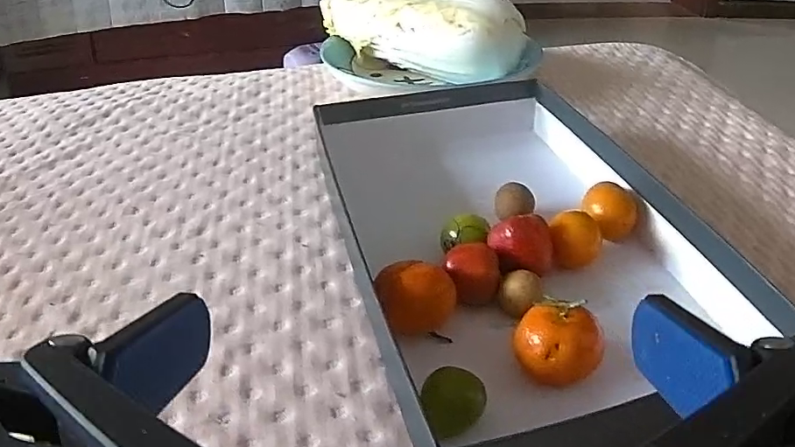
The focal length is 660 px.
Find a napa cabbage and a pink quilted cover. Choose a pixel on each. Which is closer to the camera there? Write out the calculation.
Napa cabbage: pixel (425, 28), depth ≈ 56.7 cm
Pink quilted cover: pixel (74, 213), depth ≈ 41.0 cm
Comparison: 41.0 < 56.7
Answer: pink quilted cover
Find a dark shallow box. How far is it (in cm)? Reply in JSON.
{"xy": [657, 194], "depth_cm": 35.8}
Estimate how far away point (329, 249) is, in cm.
38.0
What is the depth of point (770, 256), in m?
0.36
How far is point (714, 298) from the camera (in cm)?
31.2
